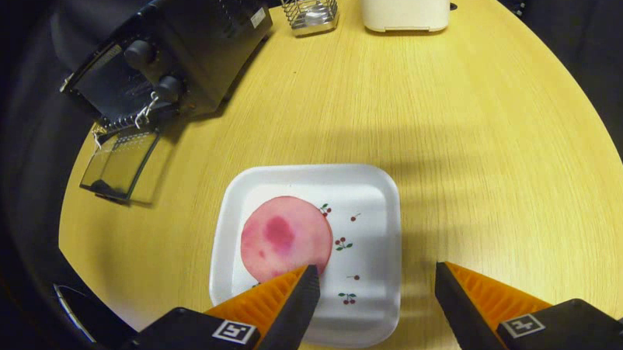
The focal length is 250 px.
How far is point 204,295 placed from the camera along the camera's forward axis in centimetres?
22.0

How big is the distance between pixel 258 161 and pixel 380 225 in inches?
5.77

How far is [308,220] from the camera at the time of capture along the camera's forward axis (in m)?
0.209

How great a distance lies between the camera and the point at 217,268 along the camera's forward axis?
0.212 meters

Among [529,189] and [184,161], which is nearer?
[529,189]

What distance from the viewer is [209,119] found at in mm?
340

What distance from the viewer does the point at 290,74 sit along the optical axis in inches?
12.67

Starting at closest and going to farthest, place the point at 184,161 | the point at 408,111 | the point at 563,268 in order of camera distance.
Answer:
the point at 563,268 < the point at 408,111 < the point at 184,161

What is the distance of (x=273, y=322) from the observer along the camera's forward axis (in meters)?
0.091

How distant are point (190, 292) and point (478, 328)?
0.269 metres

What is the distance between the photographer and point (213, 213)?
0.850ft

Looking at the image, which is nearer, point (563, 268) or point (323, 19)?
point (563, 268)

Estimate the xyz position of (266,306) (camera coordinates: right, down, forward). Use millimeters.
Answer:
(-25, 70, 104)

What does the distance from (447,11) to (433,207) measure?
0.323 meters

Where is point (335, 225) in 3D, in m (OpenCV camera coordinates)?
(0.019, 0.047, 0.203)

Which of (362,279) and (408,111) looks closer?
(362,279)

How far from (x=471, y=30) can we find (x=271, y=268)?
43.1cm

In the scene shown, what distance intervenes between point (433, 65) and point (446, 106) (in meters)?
0.079

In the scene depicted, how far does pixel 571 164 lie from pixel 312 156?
25.2 centimetres

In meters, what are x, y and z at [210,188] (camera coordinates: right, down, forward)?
(-0.118, 0.019, 0.276)

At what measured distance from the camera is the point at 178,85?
26.0 cm

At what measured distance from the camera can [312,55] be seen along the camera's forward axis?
329 mm

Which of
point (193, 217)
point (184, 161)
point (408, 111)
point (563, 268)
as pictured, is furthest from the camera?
point (184, 161)
